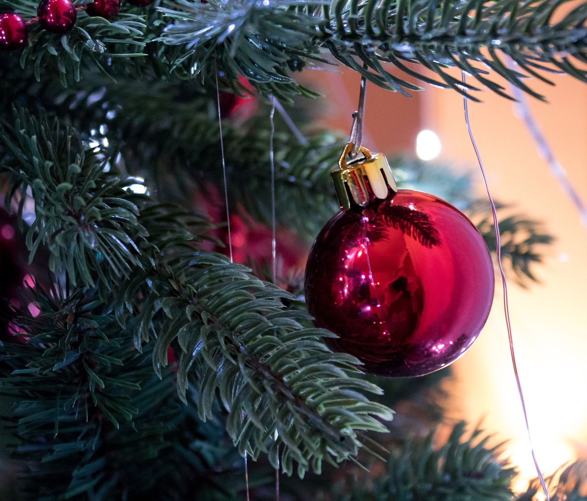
[INFO] viewer distance to the red christmas ornament at <396, 275>: 15.7 cm.
[INFO] distance the ornament hanging loop at <358, 120> to the red christmas ornament at <396, 275>: 3.8 cm.
[INFO] the gold ornament cap at <362, 178> depth estimate: 16.5 cm.
[INFO] d(the spot at pixel <534, 39>, the gold ornament cap at <362, 178>): 4.6 cm.
[INFO] sensor-to-ornament hanging loop at <358, 120> distance: 17.3 cm.
[INFO] the spot at pixel <462, 317> camera range: 16.1 cm.
[INFO] the spot at pixel <240, 297> distance from lens: 15.3 cm.
